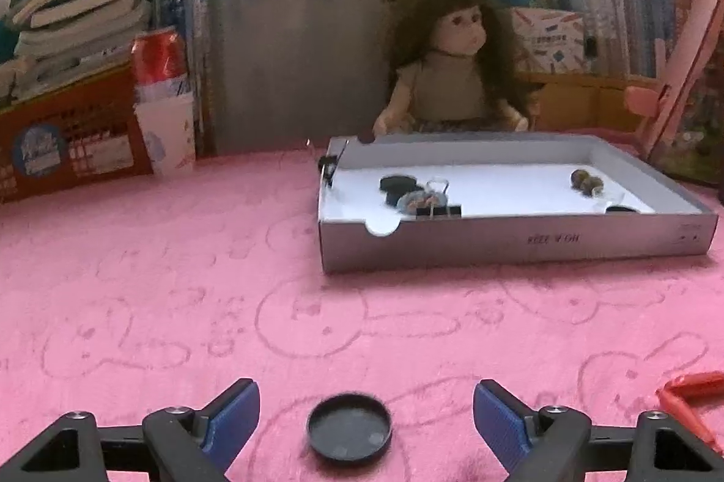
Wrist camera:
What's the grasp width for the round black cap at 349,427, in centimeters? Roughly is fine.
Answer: 3 centimeters
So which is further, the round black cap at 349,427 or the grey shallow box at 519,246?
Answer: the grey shallow box
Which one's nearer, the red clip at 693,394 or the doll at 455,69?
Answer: the red clip
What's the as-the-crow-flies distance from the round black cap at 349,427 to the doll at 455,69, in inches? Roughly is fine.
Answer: 18 inches
